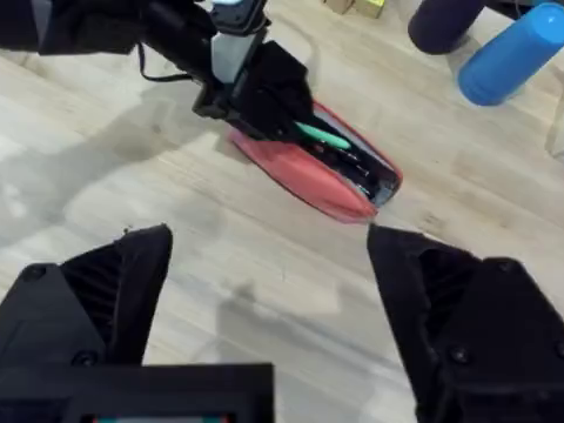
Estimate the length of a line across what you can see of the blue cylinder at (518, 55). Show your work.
Actual size ~ 6.2 cm
Opposite edges: (500, 34), (533, 72)
Apparent size = sqrt((533 - 500)**2 + (72 - 34)**2) = 50 px
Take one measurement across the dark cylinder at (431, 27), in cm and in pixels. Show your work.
Actual size ~ 8.1 cm
Opposite edges: (409, 27), (469, 27)
Apparent size = 469 - 409 = 60 px
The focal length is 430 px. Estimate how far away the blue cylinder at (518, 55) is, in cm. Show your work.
Distance = focal length * actual size / apparent size = 430 * 6.2 / 50 = 53.3 cm
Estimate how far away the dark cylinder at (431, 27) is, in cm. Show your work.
Distance = focal length * actual size / apparent size = 430 * 8.1 / 60 = 58.0 cm
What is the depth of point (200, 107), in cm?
43.4
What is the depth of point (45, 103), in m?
0.561
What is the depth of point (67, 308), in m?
0.130
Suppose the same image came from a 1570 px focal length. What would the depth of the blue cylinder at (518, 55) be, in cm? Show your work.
Distance = focal length * actual size / apparent size = 1570 * 6.2 / 50 = 194.7 cm
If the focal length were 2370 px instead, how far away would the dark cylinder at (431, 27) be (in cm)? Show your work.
Distance = focal length * actual size / apparent size = 2370 * 8.1 / 60 = 319.9 cm
